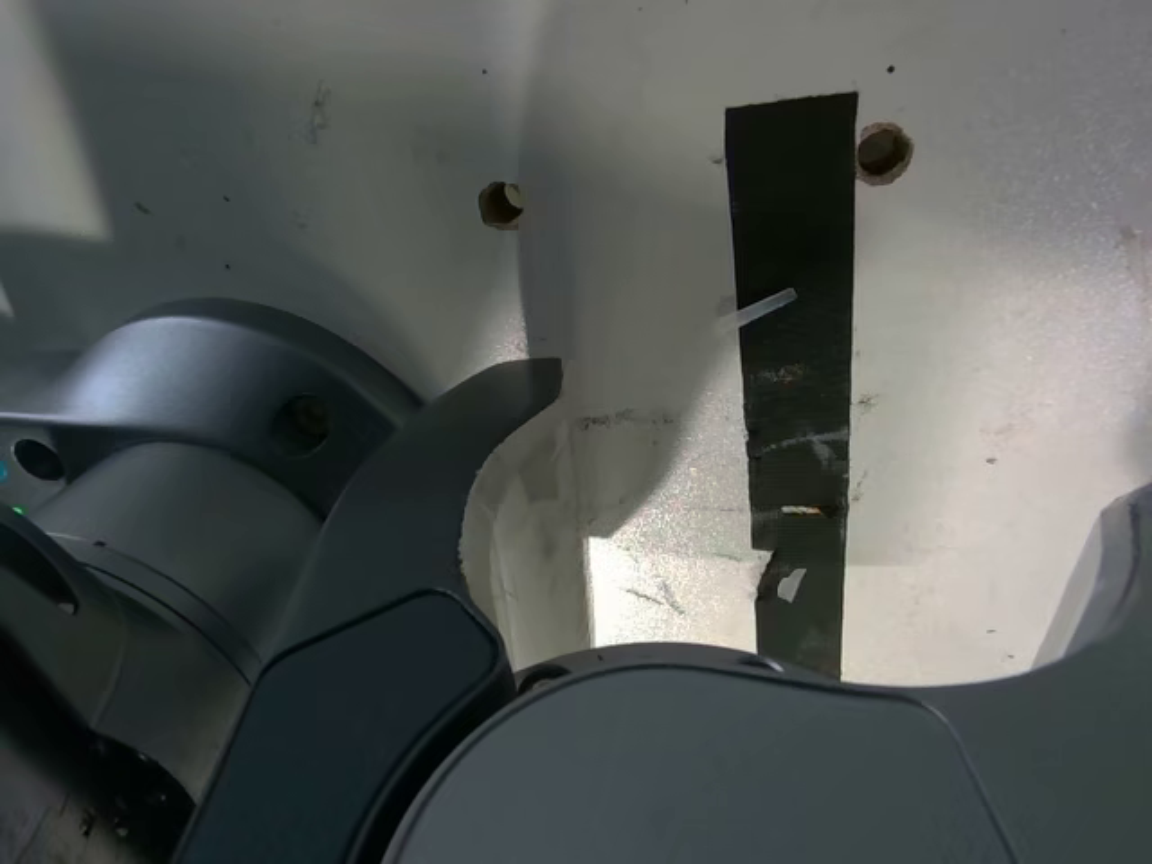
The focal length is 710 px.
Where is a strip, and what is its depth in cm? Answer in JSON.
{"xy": [792, 378], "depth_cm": 13.9}
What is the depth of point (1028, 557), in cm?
14.9
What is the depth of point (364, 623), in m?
0.072
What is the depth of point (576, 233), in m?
0.132
